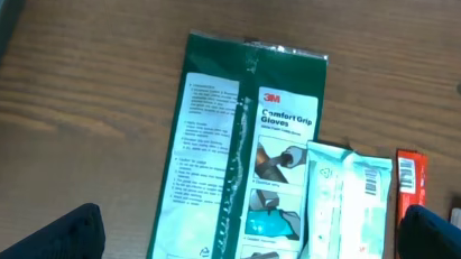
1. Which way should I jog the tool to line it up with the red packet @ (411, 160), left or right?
right
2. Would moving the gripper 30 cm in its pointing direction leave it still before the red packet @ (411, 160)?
no
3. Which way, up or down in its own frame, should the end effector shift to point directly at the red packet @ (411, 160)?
down
